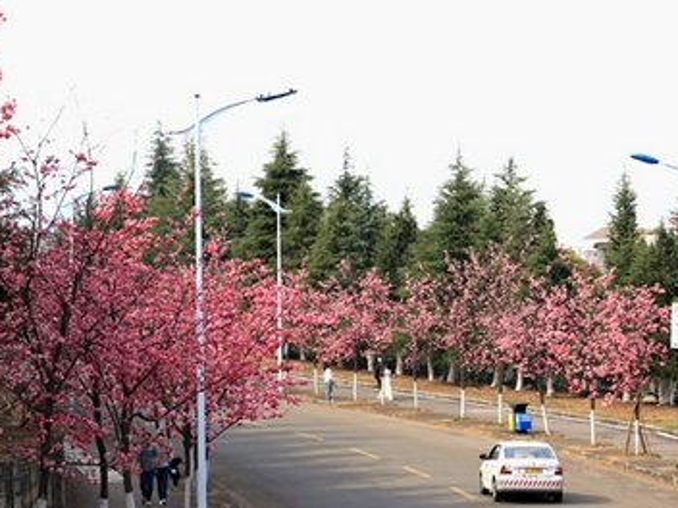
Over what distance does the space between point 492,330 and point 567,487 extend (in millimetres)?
29582

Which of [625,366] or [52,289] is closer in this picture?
[52,289]

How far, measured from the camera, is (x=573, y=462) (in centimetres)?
5073

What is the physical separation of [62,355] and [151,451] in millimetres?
17135

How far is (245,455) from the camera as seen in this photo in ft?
179

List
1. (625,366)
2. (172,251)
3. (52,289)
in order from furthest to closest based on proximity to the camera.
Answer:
(625,366), (172,251), (52,289)

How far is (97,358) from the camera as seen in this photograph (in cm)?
2456

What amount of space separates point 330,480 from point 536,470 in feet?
27.8

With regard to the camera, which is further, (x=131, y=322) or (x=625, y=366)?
(x=625, y=366)

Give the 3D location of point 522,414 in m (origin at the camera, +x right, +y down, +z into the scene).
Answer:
(6.85, 6.00, 59.51)

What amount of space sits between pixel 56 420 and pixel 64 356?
1.19 meters

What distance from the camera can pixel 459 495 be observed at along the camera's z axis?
41.0 metres

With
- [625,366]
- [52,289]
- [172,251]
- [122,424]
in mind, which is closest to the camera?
[52,289]

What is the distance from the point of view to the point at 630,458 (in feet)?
163

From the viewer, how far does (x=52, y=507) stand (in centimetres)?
3543

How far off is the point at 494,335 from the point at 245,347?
36403 mm

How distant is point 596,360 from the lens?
5836 centimetres

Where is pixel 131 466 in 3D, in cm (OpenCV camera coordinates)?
(-343, 355, 2702)

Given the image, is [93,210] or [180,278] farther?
[180,278]

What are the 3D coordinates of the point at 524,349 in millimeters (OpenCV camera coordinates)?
(7647, 3924, 65795)

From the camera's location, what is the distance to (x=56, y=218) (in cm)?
2373

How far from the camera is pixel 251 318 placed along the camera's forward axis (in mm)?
40311

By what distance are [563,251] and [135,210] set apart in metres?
51.0
